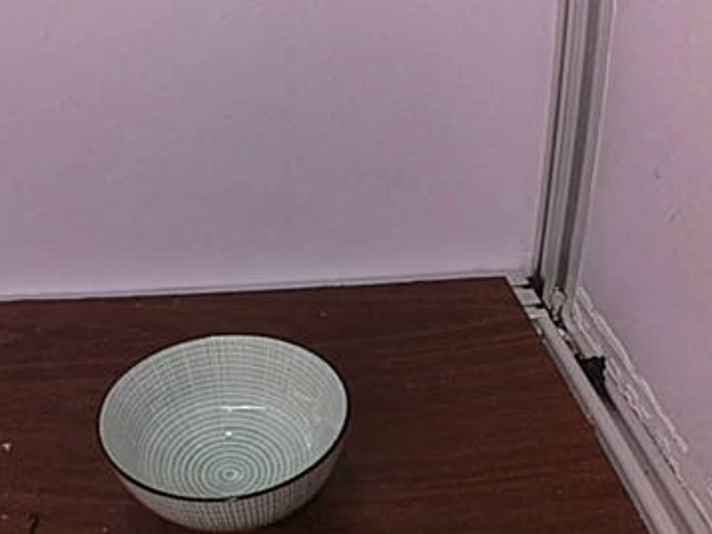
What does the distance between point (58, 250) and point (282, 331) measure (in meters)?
0.194

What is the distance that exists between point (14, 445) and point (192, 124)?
244 millimetres

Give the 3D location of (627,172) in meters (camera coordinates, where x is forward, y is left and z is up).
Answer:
(0.426, -0.181, 0.063)

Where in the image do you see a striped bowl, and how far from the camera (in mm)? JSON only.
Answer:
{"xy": [224, 427], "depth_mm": 318}

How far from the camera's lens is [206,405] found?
321 mm

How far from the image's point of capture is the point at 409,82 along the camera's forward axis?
45.9 centimetres

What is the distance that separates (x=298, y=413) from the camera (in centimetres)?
31.6

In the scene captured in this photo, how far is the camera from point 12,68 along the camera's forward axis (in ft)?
1.392

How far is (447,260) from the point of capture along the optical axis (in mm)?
527

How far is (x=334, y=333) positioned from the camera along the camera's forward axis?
1.462ft

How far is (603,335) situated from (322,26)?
297 mm

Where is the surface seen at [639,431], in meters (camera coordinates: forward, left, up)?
(0.401, -0.181, -0.107)

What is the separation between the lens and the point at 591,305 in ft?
1.611

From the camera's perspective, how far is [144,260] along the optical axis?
1.645 feet

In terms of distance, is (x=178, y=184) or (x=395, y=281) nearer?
(x=178, y=184)

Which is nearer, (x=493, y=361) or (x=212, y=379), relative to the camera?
(x=212, y=379)

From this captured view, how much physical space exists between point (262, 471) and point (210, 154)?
24.6cm

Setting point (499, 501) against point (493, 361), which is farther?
point (493, 361)
